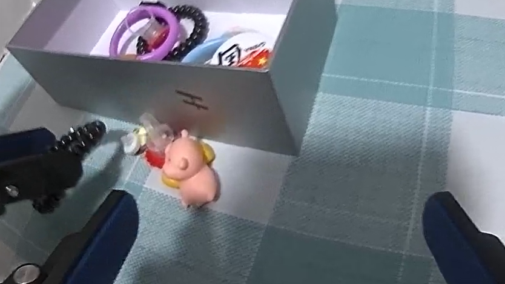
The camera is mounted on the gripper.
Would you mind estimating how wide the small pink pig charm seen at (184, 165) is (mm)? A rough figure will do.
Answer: 18
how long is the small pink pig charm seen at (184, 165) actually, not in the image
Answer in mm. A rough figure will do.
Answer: 33
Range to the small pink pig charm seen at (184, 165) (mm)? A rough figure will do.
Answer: 163
